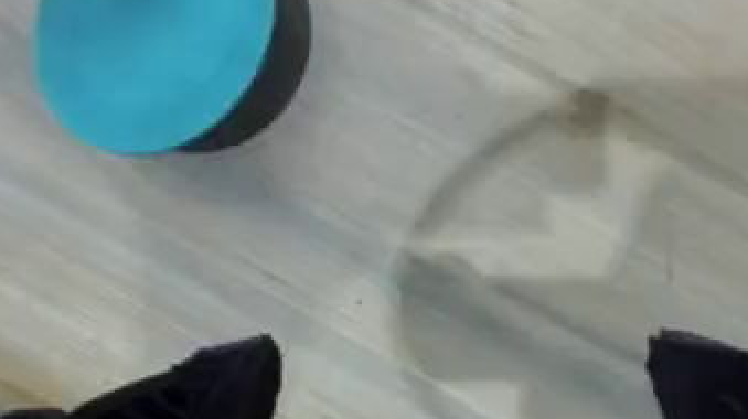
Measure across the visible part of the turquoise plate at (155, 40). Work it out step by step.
True size ≈ 11.5 cm
Edges: (36, 35), (310, 35)
Apparent size = 310 − 36 = 274 px
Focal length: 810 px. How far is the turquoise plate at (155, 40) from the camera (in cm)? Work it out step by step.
Distance = focal length × true size / apparent size = 810 × 11.5 / 274 = 34.0 cm
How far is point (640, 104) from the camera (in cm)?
33.9
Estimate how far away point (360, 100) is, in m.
0.354
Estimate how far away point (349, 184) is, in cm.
36.4
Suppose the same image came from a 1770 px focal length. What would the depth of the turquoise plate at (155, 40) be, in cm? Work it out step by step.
Distance = focal length × true size / apparent size = 1770 × 11.5 / 274 = 74.3 cm
